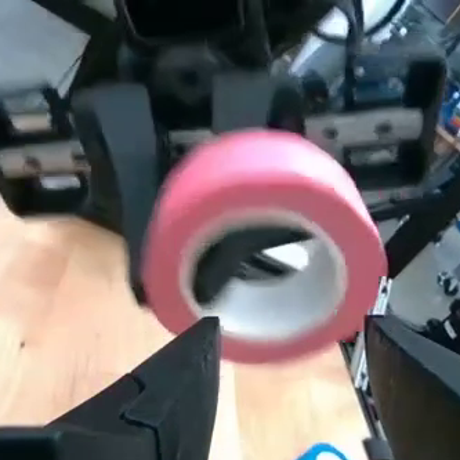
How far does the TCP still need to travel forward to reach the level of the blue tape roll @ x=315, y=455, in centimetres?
22.0
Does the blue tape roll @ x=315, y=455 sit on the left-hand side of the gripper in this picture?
no
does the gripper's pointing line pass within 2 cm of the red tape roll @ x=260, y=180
no
